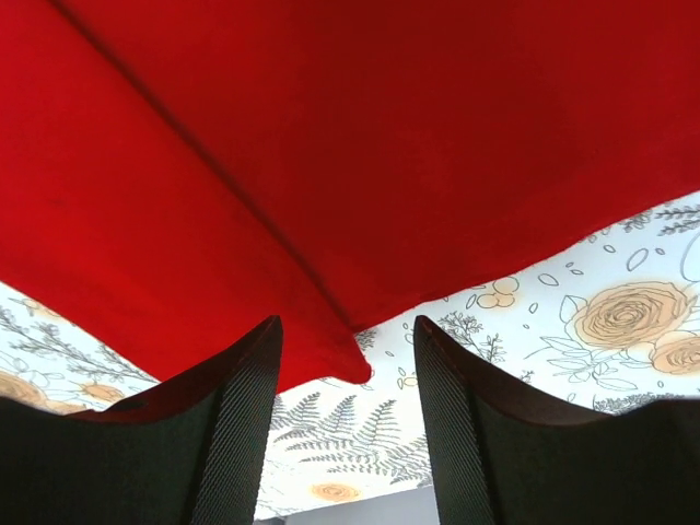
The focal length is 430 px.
how far left or right do the fingers have to go to be in line with the red cloth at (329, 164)
Left 5 millimetres
